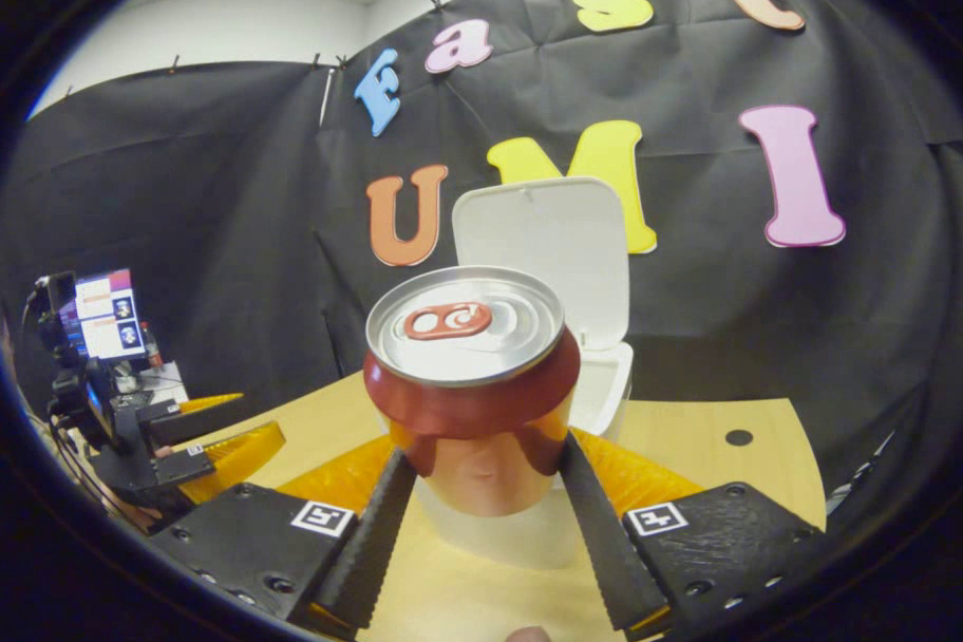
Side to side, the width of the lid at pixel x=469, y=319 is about 5.2 centimeters.
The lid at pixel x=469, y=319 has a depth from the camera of 8.8 centimeters.
